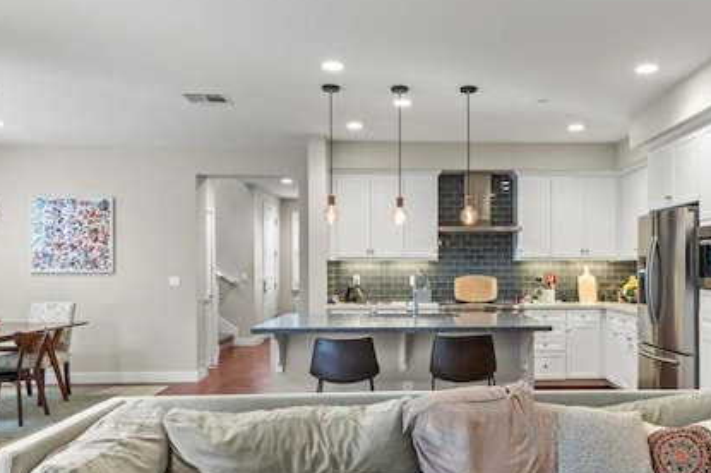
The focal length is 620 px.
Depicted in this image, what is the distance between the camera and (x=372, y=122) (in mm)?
6139

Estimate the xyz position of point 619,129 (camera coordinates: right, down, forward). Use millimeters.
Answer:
(2719, -1106, 6178)

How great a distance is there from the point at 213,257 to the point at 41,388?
3403mm

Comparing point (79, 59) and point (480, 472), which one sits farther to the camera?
point (79, 59)

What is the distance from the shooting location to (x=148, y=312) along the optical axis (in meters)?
7.46

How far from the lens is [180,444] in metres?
2.49

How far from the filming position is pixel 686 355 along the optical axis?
442 centimetres

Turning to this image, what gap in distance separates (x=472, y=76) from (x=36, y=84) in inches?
131

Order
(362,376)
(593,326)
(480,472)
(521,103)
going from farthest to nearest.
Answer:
(593,326) > (521,103) > (362,376) > (480,472)

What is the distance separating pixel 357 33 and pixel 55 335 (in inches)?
173

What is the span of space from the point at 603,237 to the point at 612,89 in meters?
2.57

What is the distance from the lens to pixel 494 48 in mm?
3971

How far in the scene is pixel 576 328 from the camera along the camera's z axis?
21.7 ft

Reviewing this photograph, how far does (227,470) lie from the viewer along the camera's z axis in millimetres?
2430

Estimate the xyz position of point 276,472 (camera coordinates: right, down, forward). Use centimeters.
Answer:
(-30, 92, 243)

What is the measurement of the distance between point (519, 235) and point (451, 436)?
501cm

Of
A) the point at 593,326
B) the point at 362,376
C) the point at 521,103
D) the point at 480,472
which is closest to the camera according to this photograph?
the point at 480,472

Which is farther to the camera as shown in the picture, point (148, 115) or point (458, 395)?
point (148, 115)

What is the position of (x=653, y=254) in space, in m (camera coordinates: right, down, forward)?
(2.55, 0.15, 5.05)

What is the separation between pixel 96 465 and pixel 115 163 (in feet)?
19.7

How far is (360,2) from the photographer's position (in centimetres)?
338

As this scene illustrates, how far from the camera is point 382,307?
6572 millimetres

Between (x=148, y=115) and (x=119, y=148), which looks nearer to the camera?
(x=148, y=115)
